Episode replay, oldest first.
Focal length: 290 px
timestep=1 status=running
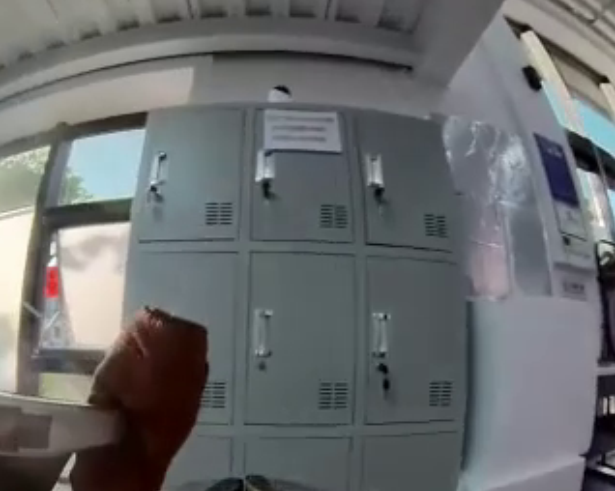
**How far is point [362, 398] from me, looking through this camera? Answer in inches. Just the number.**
25.0

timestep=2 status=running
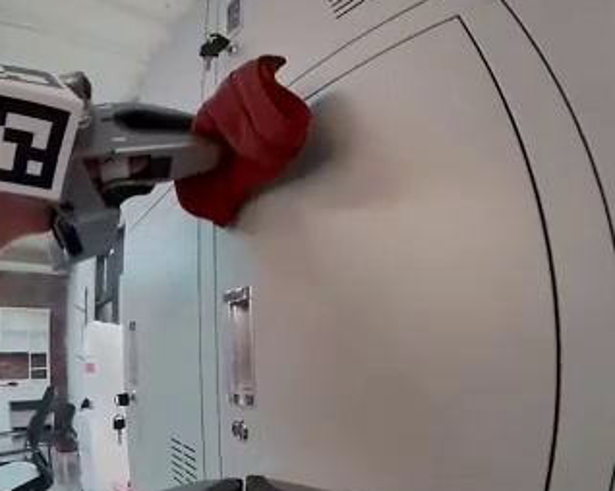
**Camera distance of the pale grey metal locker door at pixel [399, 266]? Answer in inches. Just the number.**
6.7

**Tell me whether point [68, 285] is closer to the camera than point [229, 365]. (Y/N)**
N

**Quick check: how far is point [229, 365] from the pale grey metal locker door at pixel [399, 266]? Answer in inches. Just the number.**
6.9

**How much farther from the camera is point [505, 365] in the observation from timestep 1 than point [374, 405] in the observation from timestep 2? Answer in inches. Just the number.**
20.6

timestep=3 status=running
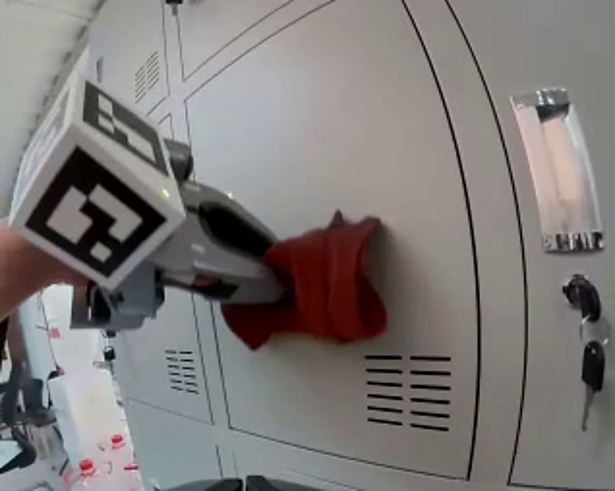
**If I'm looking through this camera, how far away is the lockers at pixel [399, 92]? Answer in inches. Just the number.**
8.9

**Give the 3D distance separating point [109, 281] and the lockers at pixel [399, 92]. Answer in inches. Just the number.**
9.4

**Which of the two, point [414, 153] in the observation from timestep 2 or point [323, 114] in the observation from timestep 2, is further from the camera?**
point [323, 114] in the observation from timestep 2

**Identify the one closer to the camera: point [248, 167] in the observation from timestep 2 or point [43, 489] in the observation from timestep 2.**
point [248, 167] in the observation from timestep 2

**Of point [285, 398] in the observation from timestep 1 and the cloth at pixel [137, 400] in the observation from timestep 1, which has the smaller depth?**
cloth at pixel [137, 400] in the observation from timestep 1

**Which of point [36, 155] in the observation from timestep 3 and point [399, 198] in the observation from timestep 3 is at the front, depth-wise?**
point [36, 155] in the observation from timestep 3

